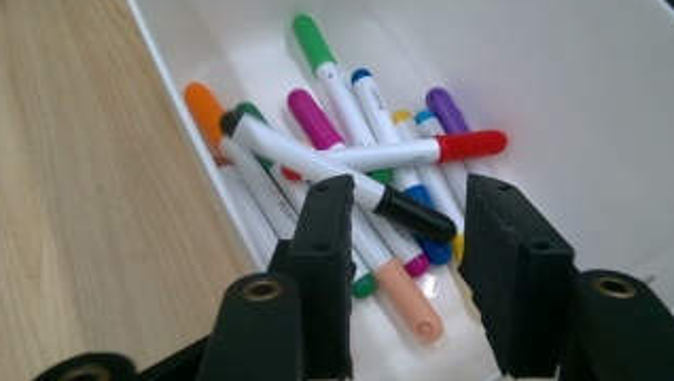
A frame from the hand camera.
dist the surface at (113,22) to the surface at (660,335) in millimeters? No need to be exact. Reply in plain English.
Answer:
353mm
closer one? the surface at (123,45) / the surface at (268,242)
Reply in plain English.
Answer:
The surface at (268,242) sits closer.
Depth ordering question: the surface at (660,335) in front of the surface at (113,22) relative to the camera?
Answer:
Yep.
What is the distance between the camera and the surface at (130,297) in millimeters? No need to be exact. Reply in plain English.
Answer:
245mm, roughly.
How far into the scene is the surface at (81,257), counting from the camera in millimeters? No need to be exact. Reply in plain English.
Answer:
About 251mm from the camera.
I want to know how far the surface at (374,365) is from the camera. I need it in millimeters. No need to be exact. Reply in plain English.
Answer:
Estimated at 240mm.
